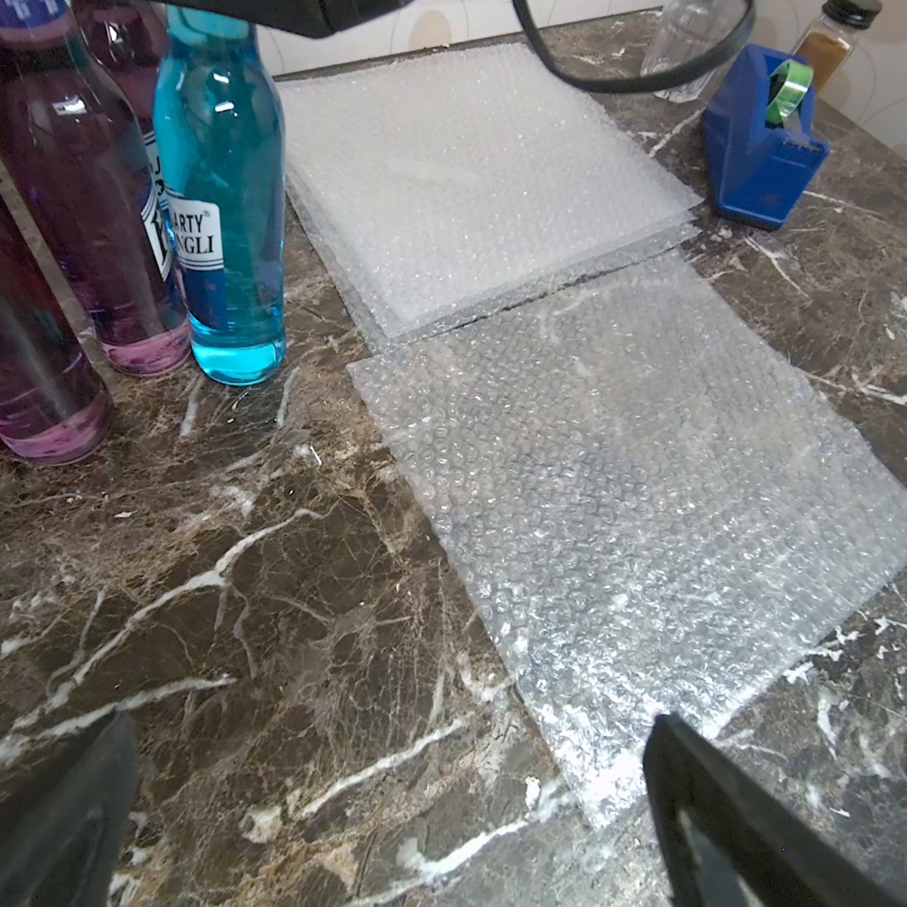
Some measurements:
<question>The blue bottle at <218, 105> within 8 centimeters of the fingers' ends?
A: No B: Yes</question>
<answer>A</answer>
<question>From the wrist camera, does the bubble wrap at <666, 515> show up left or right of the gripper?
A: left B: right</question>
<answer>B</answer>
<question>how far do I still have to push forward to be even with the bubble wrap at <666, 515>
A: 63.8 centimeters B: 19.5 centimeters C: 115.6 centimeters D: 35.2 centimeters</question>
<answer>B</answer>
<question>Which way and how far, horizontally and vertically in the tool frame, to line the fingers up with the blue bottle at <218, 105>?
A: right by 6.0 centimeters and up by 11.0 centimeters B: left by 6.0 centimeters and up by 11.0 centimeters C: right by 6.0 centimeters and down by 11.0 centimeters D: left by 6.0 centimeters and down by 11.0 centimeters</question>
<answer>B</answer>
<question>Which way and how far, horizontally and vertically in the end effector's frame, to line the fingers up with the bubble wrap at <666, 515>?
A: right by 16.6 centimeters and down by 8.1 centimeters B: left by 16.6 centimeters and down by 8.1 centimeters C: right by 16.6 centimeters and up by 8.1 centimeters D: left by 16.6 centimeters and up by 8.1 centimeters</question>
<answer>A</answer>
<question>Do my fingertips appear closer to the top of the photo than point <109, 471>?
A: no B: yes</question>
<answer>A</answer>
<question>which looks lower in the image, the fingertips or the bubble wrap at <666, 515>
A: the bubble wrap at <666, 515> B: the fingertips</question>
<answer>B</answer>
